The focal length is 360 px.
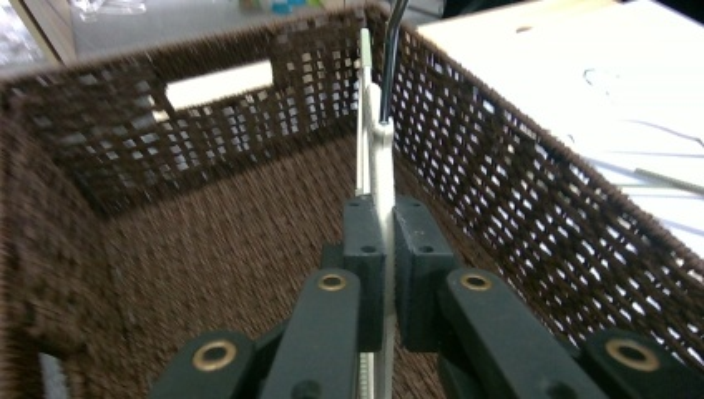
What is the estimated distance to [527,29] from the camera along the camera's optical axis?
1.799 feet

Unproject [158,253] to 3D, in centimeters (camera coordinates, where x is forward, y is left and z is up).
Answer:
(26.3, 14.2, -4.0)

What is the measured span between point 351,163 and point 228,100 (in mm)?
117

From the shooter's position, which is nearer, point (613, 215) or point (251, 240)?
point (613, 215)

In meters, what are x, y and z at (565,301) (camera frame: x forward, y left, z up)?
(0.230, -0.137, -0.065)

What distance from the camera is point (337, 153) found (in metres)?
0.336

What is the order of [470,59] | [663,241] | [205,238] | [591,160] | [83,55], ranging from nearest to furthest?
[663,241] < [205,238] < [591,160] < [470,59] < [83,55]

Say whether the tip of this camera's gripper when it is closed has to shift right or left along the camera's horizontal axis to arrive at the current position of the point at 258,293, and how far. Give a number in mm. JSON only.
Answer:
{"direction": "left", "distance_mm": 76}

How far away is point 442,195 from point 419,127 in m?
0.060

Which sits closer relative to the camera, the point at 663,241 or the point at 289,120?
the point at 663,241

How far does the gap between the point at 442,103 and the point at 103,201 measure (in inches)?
10.47

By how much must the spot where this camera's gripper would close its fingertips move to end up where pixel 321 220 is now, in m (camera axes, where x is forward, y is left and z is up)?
(0.179, 0.035, -0.009)

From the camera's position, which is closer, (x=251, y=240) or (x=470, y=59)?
(x=251, y=240)

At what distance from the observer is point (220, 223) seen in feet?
0.928

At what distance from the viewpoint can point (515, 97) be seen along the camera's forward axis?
1.391 ft

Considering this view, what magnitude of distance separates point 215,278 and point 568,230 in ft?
0.758

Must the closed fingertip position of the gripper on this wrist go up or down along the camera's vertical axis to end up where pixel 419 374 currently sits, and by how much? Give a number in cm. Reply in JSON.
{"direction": "down", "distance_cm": 10.4}

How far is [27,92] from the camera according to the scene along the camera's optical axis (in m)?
0.202

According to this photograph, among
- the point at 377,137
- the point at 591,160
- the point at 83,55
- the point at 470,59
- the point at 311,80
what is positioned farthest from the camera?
the point at 83,55

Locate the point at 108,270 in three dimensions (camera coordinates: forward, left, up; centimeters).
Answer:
(24.5, 16.7, -4.8)

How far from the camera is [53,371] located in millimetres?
143

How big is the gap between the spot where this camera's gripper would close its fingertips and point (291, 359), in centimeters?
6.6

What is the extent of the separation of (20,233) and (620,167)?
0.473 meters

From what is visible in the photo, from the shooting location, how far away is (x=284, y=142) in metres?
0.333

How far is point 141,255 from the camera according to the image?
0.261 metres

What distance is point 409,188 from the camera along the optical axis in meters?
0.317

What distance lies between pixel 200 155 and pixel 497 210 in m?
0.235
